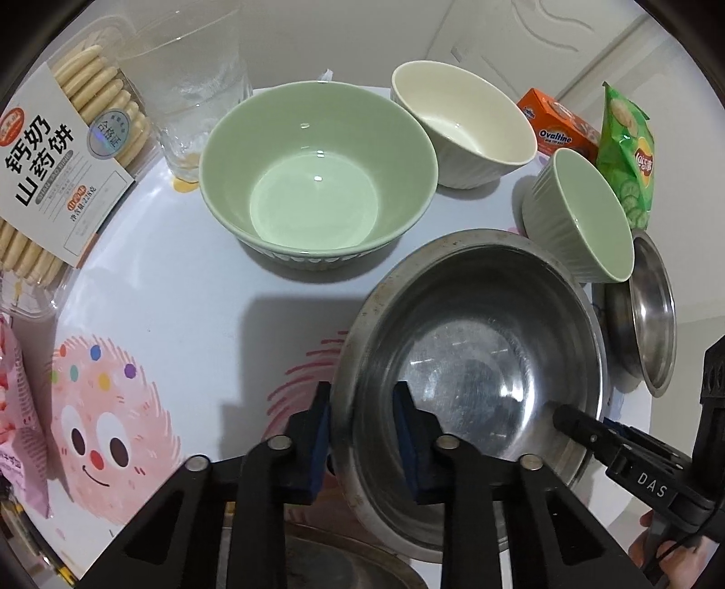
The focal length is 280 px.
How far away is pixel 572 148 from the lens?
22.8 centimetres

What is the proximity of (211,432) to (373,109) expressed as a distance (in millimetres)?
238

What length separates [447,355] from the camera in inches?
6.30

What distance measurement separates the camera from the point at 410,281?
0.361 ft

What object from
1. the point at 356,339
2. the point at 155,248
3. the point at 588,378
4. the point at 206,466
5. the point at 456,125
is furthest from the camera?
the point at 456,125

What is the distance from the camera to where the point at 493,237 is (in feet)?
0.38

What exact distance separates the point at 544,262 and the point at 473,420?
101 millimetres

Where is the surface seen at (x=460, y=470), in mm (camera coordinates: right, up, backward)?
(25, -40, -63)

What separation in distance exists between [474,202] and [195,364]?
22.9 cm

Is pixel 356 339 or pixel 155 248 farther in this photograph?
pixel 155 248

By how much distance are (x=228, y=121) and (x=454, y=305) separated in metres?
0.17

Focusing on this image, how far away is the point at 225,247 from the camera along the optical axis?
0.529ft

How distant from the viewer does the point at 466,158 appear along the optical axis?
0.15 m

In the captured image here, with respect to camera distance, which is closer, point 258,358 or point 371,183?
point 258,358

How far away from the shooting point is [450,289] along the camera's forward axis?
0.14 meters

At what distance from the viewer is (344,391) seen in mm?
103

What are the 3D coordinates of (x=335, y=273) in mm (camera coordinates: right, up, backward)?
(-18, 28, -170)
